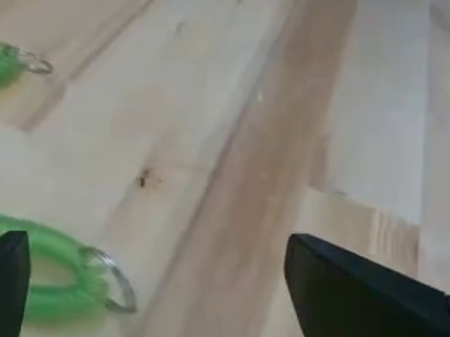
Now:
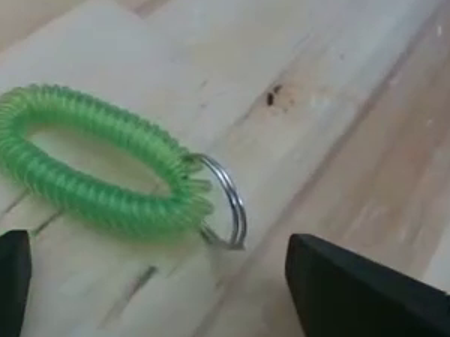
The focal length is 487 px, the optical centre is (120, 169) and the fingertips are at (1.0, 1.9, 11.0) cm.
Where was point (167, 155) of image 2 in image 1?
[67, 250]
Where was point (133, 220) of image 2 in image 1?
[53, 307]
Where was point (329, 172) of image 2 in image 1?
[194, 233]
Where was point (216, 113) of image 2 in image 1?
[100, 203]
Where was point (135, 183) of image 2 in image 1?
[48, 278]
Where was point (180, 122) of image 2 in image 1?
[73, 217]
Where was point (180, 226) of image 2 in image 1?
[90, 303]
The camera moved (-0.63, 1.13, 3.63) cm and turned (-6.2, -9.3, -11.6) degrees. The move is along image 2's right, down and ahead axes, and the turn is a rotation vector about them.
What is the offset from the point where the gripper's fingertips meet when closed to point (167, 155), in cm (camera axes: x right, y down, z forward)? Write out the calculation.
Same point in image 1: (67, 250)
Lens distortion: small
Corrected for the turn = (67, 250) rotated by (6.2, 9.3, 11.6) degrees = (136, 192)
Disparity in y = 192 - 155 = 37 px
Pixels from centre = 192 - 169 = 23 px
Depth = (focal length × move down - pixels from centre × move ahead) / disparity = (487 × 1.13 - 23 × 3.63) / 37 = (550.31 - 83.49) / 37 = 466.82 / 37 = 12.6 cm
Right of the camera = (x - centre x) × depth / focal length = (167 - 120) × 12.6 / 487 = 1.2 cm
Down from the camera = (y - centre y) × depth / focal length = (155 - 169) × 12.6 / 487 = -0.4 cm
From the fingertips = (right, down, depth) - fingertips = (1.2, -0.4, 12.6) - (1.0, 1.9, 11.0) = (0.2, -2.3, 1.6) cm
Between the fingers? no
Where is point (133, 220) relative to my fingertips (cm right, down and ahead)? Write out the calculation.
Same point in image 1: (53, 307)
Lens distortion: small
Corrected for the turn = (53, 307) rotated by (6.2, 9.3, 11.6) degrees = (112, 243)
Disparity in y = 243 - 220 = 23 px
Pixels from centre = 243 - 169 = 74 px
Depth = (focal length × move down - pixels from centre × move ahead) / disparity = (487 × 1.13 - 74 × 3.63) / 23 = (550.31 - 268.62) / 23 = 281.69 / 23 = 12.2 cm
Right of the camera = (x - centre x) × depth / focal length = (133 - 120) × 12.2 / 487 = 0.3 cm
Down from the camera = (y - centre y) × depth / focal length = (220 - 169) × 12.2 / 487 = 1.3 cm
From the fingertips = (right, down, depth) - fingertips = (0.3, 1.3, 12.2) - (1.0, 1.9, 11.0) = (-0.7, -0.6, 1.2) cm
Between the fingers? maybe
